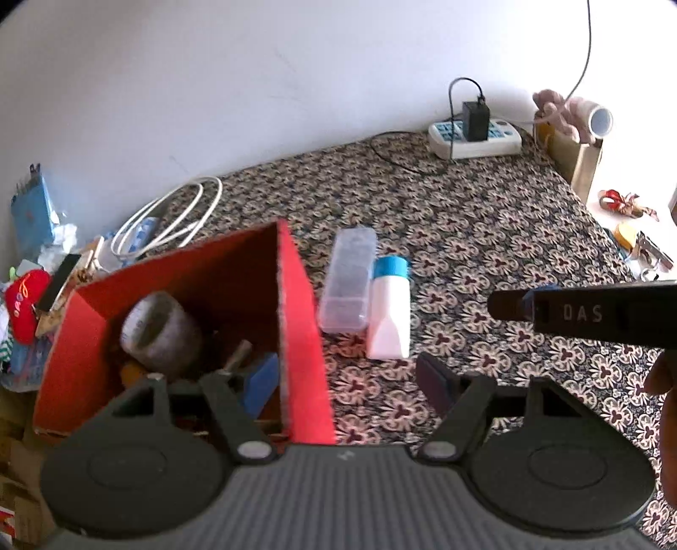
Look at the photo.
- What's the distance from my viewpoint to the surface at (379, 344) (millimetres)?
- In camera coordinates, the surface at (379, 344) has a depth of 295 mm.
- What distance separates the surface at (235, 252) from the surface at (379, 344) (millimetres)?
- A string stretched from the surface at (235, 252) to the surface at (379, 344) would measure 162 mm.
- What's the camera's distance to the surface at (137, 358) (millimetres)?
- In this image, the depth of the surface at (137, 358) is roughly 267 mm.
- How do the surface at (235, 252) and the surface at (306, 147) compare, which is closer to the camera?
- Checking the surface at (235, 252) against the surface at (306, 147), the one with less depth is the surface at (235, 252).
- Depth reading at the surface at (341, 28) (millimetres)?
- The surface at (341, 28) is at a depth of 427 mm.
- how far away is the surface at (276, 291) from the camera in this shot
Answer in millimetres.
- The camera sees the surface at (276, 291) at a depth of 330 mm.
- What's the range from the camera to the surface at (304, 247) (millimetres)?
- The surface at (304, 247) lies at roughly 423 mm from the camera.
